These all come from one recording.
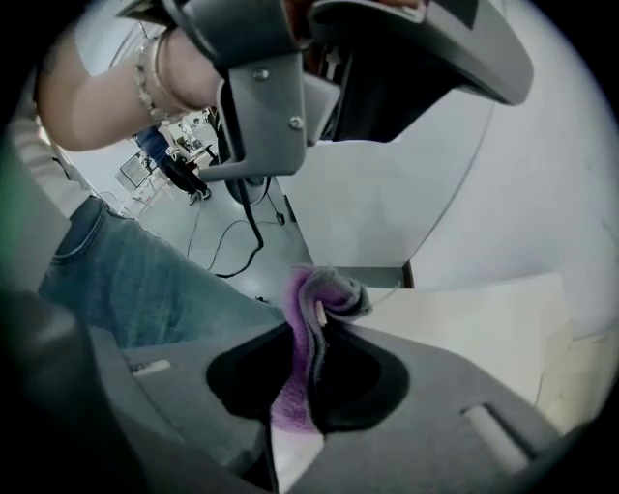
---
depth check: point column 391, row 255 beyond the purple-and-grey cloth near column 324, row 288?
yes
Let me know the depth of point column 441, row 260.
18.9in
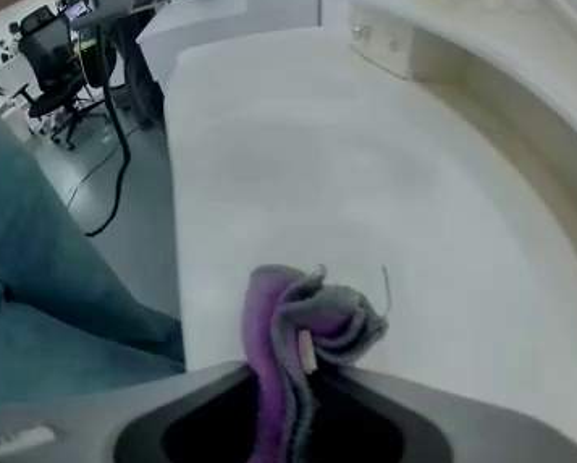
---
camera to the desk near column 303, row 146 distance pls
8.5in
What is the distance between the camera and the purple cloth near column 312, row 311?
3.8in
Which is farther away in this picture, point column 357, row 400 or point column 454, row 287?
point column 454, row 287
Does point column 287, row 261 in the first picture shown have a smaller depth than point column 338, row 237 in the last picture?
no
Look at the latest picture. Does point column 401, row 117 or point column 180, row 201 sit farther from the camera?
point column 401, row 117
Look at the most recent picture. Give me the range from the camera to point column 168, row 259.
40.8in
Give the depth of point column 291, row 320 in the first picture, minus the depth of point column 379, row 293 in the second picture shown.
-1.9in
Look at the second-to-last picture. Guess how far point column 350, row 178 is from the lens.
16.0in
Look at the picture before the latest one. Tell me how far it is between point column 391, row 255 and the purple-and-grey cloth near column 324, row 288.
29.5in
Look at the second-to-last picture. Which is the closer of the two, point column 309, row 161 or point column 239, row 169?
point column 239, row 169
